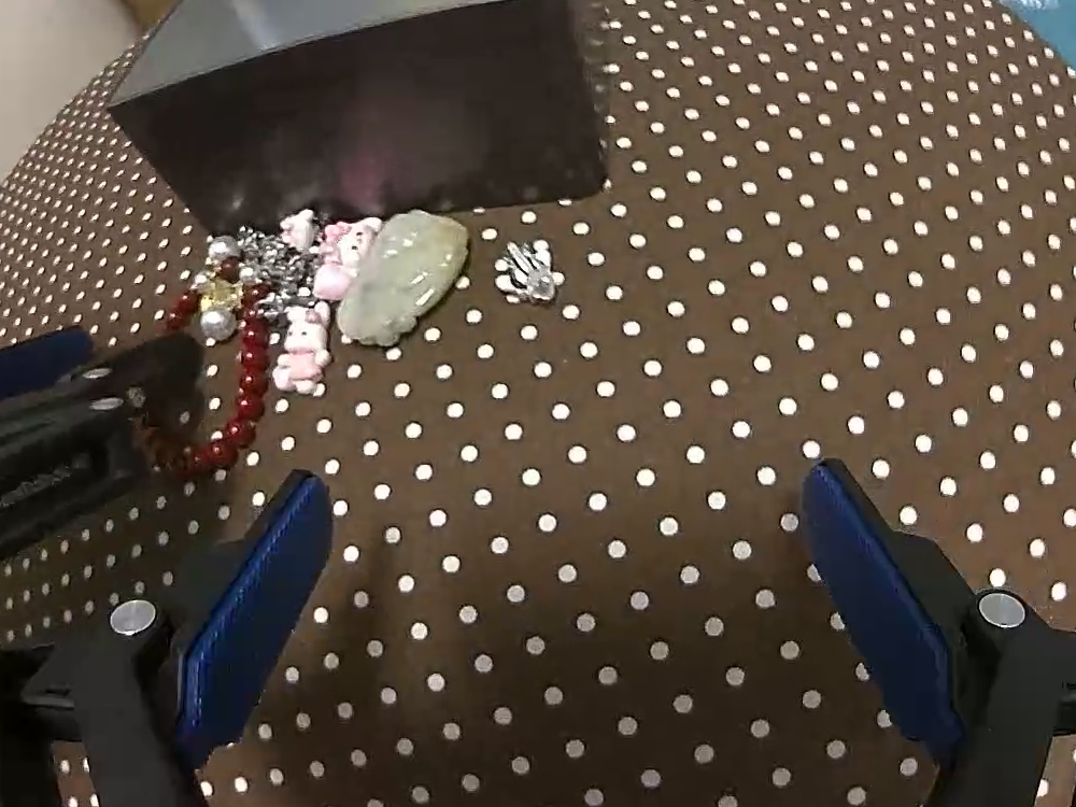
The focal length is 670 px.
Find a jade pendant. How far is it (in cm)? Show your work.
Position in the image: (406, 280)
Edges: (354, 342), (444, 216)
Size in pixels = √((444 - 354)² + (342 - 216)²) = 155 px
Actual size ≈ 4.3 cm
Distance from the camera = focal length · actual size / size in pixels = 670 · 4.3 / 155 = 18.6 cm
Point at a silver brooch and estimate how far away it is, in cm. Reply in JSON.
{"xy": [529, 271], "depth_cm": 17.4}
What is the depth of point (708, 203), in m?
0.181
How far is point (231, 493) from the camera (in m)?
0.161
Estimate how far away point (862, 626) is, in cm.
8.2
